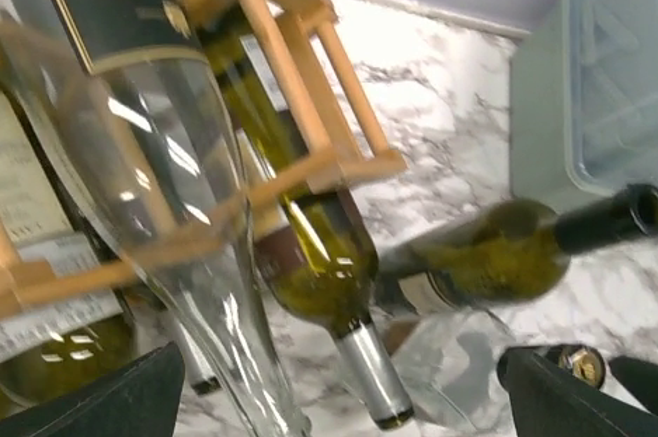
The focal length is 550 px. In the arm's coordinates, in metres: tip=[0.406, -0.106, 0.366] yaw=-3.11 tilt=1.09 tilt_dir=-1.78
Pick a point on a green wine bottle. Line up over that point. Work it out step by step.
Green wine bottle: at (48, 350)
Going straight down, the gripper lands at: (246, 371)
Error right in the image ≈ -0.088 m
Error up in the image ≈ 0.010 m
Image right, in the arm's axes = (cos(yaw), sin(yaw)) = (cos(-3.11), sin(-3.11)) = (-1.000, -0.032)
Image up, in the arm's axes = (-sin(yaw), cos(yaw)) = (0.032, -1.000)
Move = error right * image right + error up * image up = -0.088 * (-1.000, -0.032) + 0.010 * (0.032, -1.000) = (0.088, -0.007) m
Goal = tip + move = (0.406, -0.106) + (0.088, -0.007) = (0.494, -0.113) m
Length of the move = sqrt(0.088^2 + (-0.007)^2) = 0.088 m
Lined up before moving (within 0.02 m)? 0.088 >= 0.02, so no
